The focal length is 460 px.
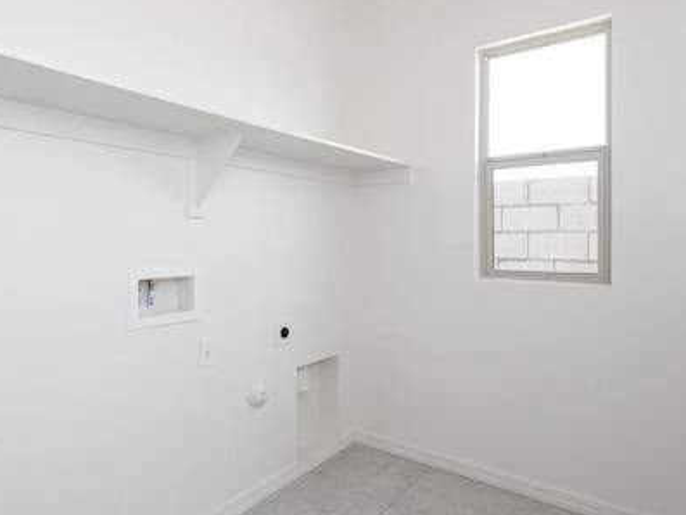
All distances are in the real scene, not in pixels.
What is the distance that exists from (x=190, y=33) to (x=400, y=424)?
2.58 m

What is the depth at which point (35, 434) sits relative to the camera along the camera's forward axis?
4.87 ft

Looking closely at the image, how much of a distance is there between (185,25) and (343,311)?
76.3 inches

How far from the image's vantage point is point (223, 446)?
2.22 meters

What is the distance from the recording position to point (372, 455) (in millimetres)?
3062

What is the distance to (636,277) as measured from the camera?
8.00 feet

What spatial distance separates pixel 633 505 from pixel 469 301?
1205 millimetres

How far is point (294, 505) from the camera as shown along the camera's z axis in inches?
94.7

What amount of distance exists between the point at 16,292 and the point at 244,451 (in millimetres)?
1394

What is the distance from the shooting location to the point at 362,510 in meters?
2.42

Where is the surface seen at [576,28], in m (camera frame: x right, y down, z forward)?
(1.20, -1.21, 2.62)

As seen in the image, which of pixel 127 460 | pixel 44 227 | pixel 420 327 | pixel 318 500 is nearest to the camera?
pixel 44 227

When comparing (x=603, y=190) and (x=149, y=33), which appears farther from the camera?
(x=603, y=190)

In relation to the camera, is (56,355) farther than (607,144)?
No

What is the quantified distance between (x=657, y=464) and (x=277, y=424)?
6.00 feet

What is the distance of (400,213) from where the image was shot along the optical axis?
3048mm

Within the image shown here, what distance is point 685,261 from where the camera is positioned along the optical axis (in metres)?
2.35

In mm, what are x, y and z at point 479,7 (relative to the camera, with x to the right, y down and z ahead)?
(760, -1440, 2789)

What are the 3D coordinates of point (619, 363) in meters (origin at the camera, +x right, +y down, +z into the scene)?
(1.32, 0.52, 2.49)

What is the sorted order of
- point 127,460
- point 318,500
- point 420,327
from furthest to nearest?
point 420,327, point 318,500, point 127,460

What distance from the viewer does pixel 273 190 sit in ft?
8.24

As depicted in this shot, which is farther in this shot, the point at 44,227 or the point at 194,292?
the point at 194,292

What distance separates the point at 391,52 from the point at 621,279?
73.8 inches
